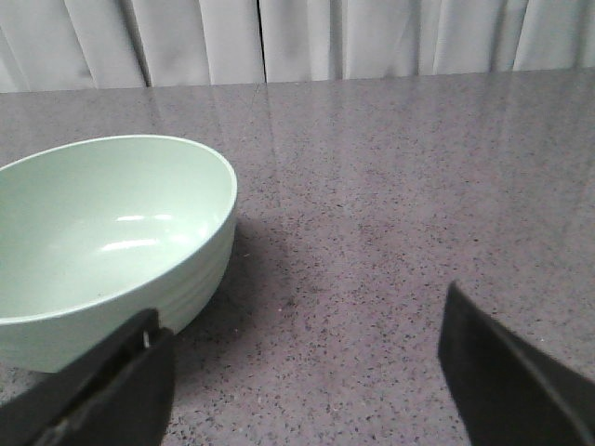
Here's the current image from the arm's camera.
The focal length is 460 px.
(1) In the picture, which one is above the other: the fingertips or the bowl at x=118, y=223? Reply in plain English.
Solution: The bowl at x=118, y=223 appears above the fingertips in the picture.
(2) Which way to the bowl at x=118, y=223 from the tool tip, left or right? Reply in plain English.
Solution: Relative to the gripper, the bowl at x=118, y=223 is on the left.
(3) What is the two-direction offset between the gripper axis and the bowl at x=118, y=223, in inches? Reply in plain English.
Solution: In the end effector's frame, pointing the fingers straight at the bowl at x=118, y=223 calls for a shift of 6.0 in left and 2.9 in down.
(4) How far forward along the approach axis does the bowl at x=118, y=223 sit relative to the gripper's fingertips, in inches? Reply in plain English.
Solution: The fingertips would draw level with the bowl at x=118, y=223 after a forward move of 10.2 in.
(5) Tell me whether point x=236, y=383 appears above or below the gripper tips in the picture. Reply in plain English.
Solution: In the picture, point x=236, y=383 is below the gripper tips.
